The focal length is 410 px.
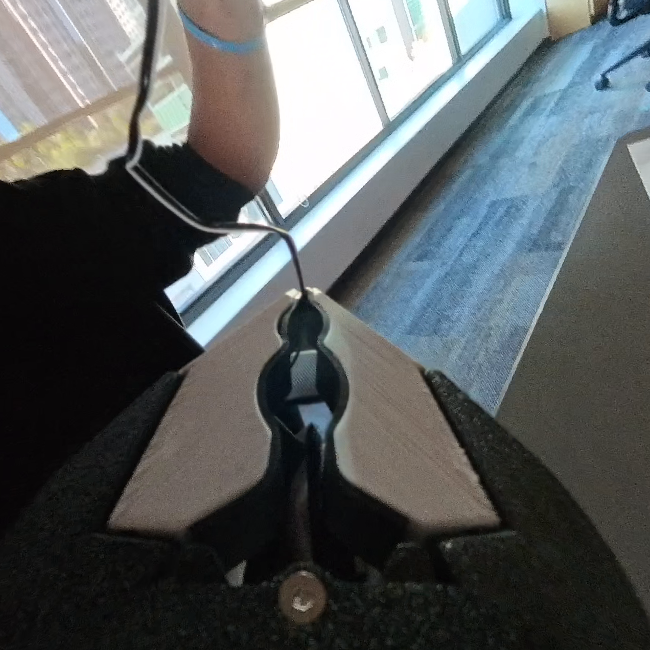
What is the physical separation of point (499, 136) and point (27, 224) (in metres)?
3.051

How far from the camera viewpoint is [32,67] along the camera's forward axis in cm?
142.5

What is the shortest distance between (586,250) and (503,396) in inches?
7.49

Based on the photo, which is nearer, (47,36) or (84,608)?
(84,608)

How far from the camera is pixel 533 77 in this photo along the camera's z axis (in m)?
3.407

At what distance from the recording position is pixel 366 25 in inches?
103.23

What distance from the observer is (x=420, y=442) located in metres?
0.078

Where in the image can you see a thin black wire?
[145, 83]

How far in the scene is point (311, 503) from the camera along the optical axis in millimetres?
403

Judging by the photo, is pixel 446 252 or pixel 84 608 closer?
pixel 84 608

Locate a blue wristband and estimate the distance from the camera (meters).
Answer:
(220, 43), 0.302 meters

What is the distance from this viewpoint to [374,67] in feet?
8.902

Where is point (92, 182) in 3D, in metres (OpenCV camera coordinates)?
(-0.200, -0.121, 0.347)

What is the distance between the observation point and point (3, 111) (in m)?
1.381

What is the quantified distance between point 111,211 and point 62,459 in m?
0.202

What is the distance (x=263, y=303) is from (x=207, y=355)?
5.477 ft

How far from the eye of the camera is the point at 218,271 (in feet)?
6.163

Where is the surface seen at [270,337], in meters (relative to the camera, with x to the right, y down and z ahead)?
(-0.015, 0.003, 0.106)
